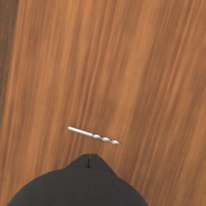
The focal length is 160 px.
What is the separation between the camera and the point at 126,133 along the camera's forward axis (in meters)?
0.20

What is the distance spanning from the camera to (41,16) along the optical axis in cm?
17.2

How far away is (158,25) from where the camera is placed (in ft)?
0.58

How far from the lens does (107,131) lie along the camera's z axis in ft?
0.64

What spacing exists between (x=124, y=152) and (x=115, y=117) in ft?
0.16

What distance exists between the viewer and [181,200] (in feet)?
0.71

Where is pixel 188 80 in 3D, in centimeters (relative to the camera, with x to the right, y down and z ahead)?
(10.3, -2.7, 18.9)

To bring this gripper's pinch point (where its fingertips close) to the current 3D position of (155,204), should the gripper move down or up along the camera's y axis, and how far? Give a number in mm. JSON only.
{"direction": "down", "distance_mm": 85}

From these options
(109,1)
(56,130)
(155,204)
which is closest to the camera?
(109,1)

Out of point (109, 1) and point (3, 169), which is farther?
point (3, 169)

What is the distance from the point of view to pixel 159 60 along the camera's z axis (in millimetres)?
184

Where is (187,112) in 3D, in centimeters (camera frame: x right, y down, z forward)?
(10.6, 1.2, 19.5)

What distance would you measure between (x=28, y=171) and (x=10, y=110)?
81 millimetres

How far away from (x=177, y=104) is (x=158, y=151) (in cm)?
6.4

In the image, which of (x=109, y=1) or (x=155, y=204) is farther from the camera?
(x=155, y=204)

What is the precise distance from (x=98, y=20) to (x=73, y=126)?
0.12 m

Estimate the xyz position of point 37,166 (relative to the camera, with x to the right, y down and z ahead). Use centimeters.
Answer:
(-8.5, 8.1, 20.1)

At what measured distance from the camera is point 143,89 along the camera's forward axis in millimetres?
189

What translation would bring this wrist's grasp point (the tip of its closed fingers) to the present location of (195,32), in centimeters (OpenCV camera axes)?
(11.9, -13.6, 2.6)

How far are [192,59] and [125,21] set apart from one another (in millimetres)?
90

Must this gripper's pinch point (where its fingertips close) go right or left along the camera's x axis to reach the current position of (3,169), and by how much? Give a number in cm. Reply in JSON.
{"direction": "left", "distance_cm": 11.4}

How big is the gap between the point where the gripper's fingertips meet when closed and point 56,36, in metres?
0.14

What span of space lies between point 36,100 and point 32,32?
0.08 metres

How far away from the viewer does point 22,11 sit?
171mm

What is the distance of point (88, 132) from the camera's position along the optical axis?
19.2 centimetres

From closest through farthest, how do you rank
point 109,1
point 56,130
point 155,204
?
point 109,1 → point 56,130 → point 155,204

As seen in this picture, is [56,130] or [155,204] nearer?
[56,130]
